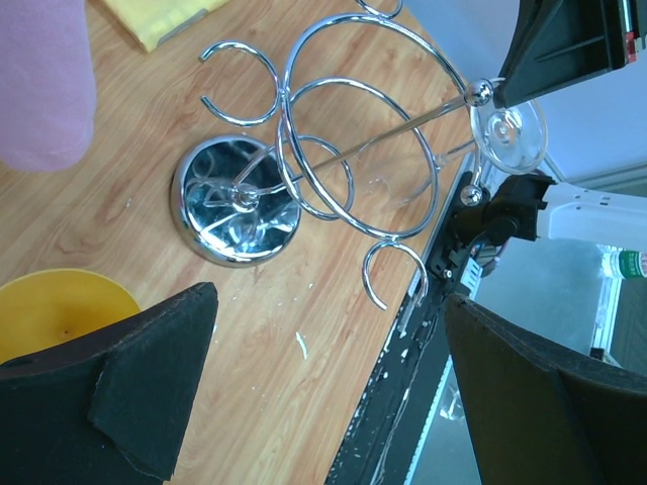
<question>Moving sideways at a steady speed, the yellow cup at (51, 307) would exit the picture slowest by heading which way, right or left?
A. right
B. left</question>
<answer>A. right</answer>
<question>Which side edge, right or left, would the yellow cup at (51, 307) leave the frame through if it took the longest horizontal path out?
A. left
B. right</question>
<answer>B. right</answer>
